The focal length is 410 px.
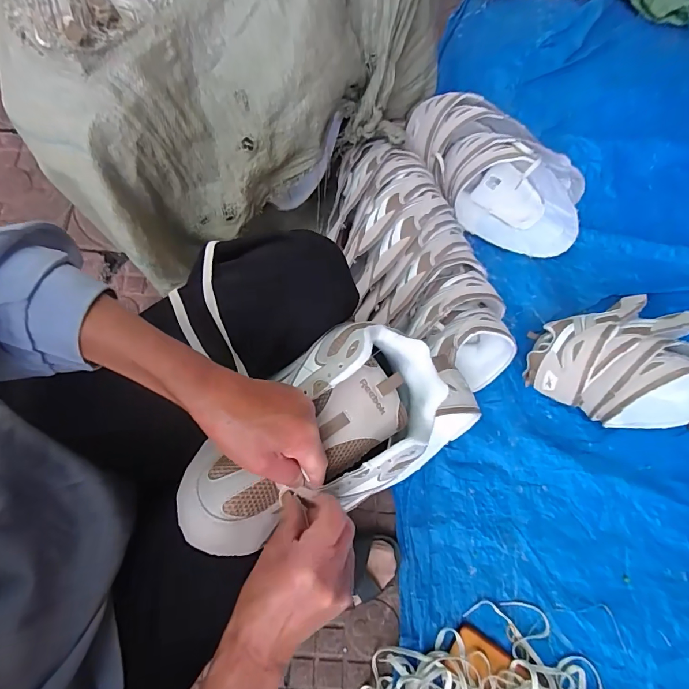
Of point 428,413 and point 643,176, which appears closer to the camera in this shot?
point 428,413

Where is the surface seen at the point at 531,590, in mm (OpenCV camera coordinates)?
(277, 367, 601)

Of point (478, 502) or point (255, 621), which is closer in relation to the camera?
point (255, 621)

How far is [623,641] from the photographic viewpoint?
57.0cm

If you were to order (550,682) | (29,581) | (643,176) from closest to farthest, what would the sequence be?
(29,581), (550,682), (643,176)

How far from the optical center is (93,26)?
520 mm

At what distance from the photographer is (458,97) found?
2.449 feet

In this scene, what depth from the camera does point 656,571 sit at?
2.013 feet

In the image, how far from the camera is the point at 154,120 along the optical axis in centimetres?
57.2

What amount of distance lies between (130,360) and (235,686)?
0.216 meters

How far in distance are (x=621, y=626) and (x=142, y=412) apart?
710 mm

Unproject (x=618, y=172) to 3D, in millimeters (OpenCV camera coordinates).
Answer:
(564, -352, 882)

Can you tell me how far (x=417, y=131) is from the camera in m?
0.781

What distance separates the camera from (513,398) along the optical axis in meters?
0.715

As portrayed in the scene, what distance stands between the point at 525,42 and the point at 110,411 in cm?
117.9

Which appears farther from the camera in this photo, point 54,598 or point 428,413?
point 428,413

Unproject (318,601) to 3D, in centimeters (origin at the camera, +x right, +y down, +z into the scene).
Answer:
(-1.7, 16.3, 25.0)

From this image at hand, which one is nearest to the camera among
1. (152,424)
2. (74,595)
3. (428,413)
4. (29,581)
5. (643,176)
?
(29,581)

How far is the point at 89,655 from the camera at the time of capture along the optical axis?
0.264 m

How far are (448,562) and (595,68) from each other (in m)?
1.123

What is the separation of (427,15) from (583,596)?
3.077ft

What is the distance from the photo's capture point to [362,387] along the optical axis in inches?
13.55

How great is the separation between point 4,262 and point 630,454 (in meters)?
0.837
